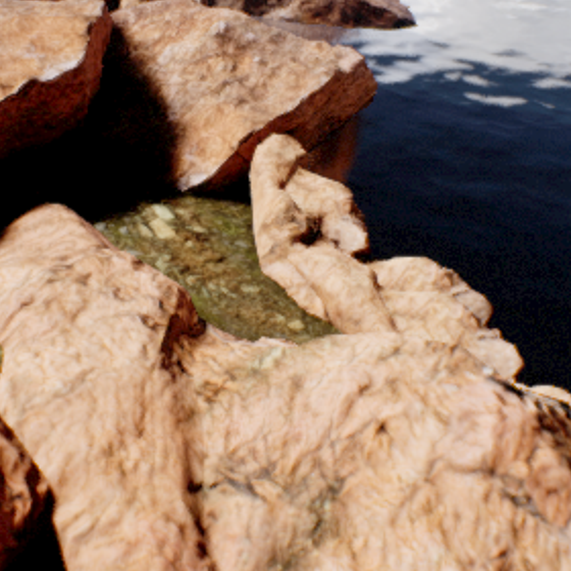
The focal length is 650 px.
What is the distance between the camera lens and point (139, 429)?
25.4 m

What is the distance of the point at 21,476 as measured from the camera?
2245cm

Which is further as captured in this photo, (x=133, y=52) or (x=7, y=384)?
(x=133, y=52)

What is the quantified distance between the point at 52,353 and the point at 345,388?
1201cm

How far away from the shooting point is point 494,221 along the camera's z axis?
174 ft

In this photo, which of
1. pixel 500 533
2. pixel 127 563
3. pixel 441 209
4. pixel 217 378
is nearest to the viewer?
pixel 127 563

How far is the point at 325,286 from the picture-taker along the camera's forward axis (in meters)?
39.5

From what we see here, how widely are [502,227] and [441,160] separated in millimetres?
10274

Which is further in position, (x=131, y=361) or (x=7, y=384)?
(x=131, y=361)

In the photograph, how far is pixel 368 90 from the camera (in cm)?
5962

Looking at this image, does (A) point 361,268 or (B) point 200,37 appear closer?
(A) point 361,268

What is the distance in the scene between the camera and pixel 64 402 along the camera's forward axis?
25.0 metres

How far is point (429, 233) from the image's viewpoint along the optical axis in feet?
166

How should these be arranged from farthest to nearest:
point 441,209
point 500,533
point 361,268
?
point 441,209 → point 361,268 → point 500,533

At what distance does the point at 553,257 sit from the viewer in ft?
164

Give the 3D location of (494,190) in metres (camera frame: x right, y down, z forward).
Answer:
(17.30, -8.39, 56.55)

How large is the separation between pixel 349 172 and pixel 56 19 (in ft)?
90.5

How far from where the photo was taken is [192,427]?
2710 centimetres

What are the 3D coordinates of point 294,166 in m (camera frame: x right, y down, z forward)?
(0.61, -9.12, 48.37)

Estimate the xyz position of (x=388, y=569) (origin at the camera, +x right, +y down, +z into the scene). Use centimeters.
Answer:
(309, 874, 2339)

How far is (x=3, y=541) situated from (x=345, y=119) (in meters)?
47.9

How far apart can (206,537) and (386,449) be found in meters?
6.98

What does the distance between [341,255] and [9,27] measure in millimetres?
30457
